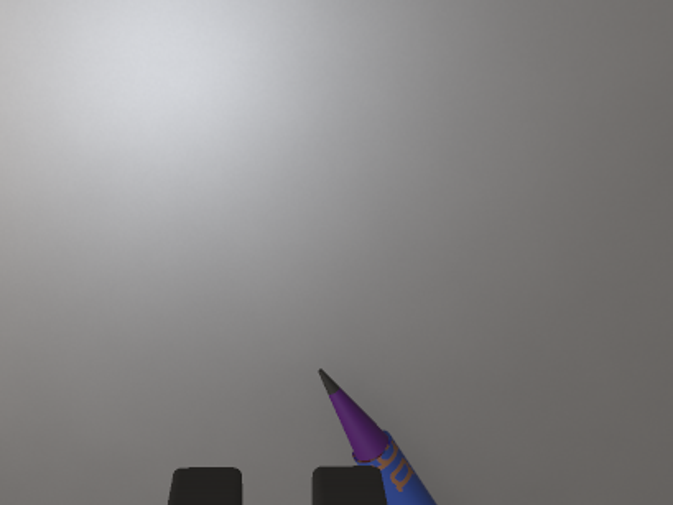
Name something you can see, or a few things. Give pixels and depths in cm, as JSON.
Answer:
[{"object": "pen", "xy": [407, 497], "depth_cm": 17.7}]

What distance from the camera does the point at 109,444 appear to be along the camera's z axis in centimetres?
18.0

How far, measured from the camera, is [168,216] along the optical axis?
0.158 metres

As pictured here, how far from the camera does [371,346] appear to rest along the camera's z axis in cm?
17.2

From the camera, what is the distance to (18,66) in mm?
144

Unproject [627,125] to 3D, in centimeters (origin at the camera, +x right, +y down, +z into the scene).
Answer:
(5.9, -2.6, 15.5)

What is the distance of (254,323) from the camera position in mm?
169

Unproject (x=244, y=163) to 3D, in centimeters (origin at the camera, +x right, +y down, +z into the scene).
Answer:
(-1.9, -1.9, 15.4)

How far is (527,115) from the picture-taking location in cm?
15.3

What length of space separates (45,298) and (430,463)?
101 mm

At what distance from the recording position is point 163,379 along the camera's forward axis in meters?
0.173

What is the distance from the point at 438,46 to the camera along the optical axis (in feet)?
0.481
